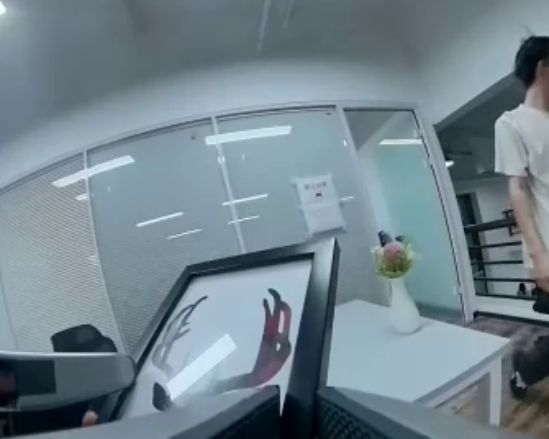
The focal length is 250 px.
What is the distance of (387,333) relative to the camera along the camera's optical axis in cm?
77.6

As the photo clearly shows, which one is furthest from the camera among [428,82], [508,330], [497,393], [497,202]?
[497,202]

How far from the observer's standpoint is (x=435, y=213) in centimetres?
236.8

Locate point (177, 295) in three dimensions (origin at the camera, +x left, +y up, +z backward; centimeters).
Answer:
(7.5, -5.6, -17.8)

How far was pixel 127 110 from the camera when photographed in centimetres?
207.6

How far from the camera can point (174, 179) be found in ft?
6.510

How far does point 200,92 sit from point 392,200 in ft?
7.040

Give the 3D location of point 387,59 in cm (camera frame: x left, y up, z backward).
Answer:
(-123.5, 190.1, -254.8)

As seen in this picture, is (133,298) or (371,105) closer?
(133,298)

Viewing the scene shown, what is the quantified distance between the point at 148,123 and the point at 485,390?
2.662 m

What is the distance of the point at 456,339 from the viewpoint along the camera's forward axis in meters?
0.552

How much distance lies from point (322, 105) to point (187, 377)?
248.1 centimetres

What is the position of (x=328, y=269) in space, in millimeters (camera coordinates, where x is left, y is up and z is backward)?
(-32, -29, -141)

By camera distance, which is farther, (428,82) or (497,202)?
(497,202)

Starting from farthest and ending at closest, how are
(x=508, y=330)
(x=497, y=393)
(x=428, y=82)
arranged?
1. (x=428, y=82)
2. (x=508, y=330)
3. (x=497, y=393)

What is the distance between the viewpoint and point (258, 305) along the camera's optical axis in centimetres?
14.4

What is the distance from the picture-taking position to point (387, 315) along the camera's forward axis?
0.966 m

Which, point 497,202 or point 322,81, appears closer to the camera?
point 322,81

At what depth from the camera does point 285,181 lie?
2.086 m

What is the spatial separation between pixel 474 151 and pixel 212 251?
551.2cm

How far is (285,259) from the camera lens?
0.164 metres

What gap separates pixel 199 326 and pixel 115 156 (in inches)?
91.08

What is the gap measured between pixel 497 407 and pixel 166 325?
33.30 inches
